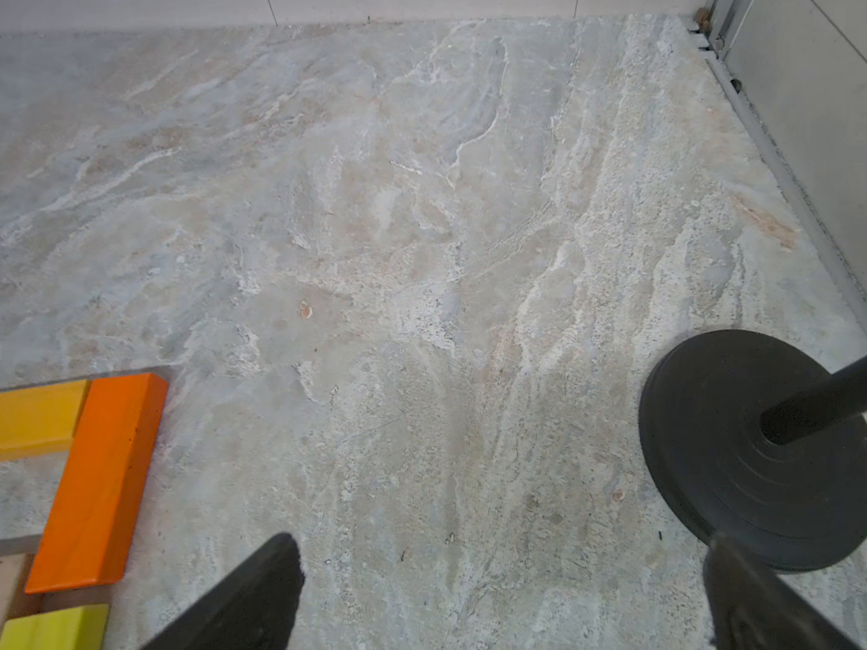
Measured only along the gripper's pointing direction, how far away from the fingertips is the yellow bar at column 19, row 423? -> The yellow bar at column 19, row 423: 9.4 centimeters.
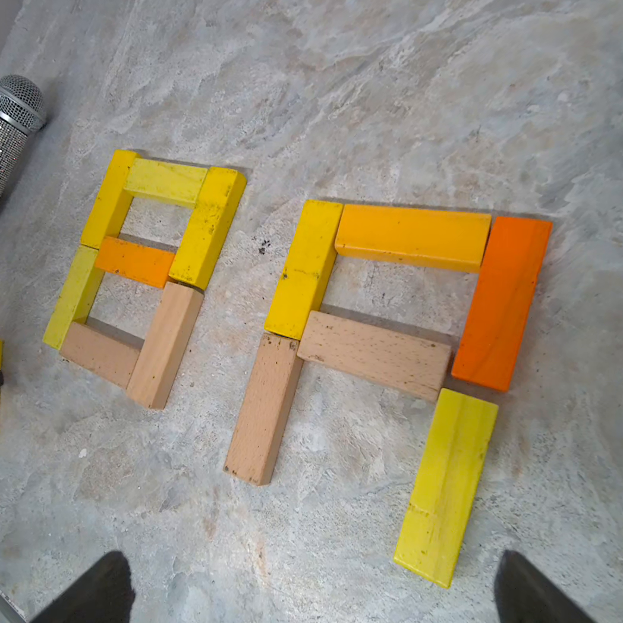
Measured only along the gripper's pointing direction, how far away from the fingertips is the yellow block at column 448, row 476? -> The yellow block at column 448, row 476: 9.7 centimeters.
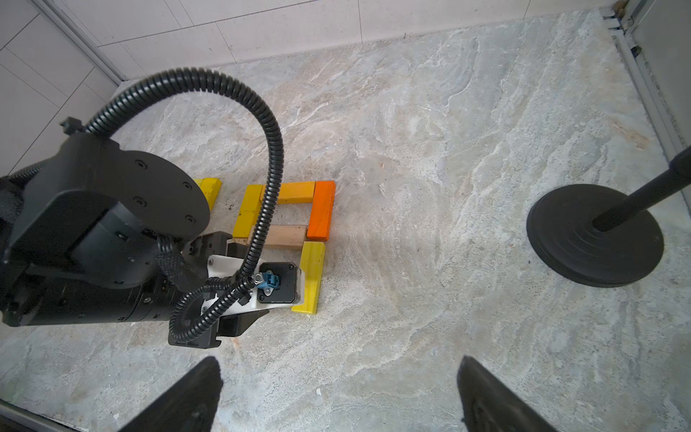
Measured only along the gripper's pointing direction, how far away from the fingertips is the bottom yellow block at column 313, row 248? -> The bottom yellow block at column 313, row 248: 22.2 centimeters.
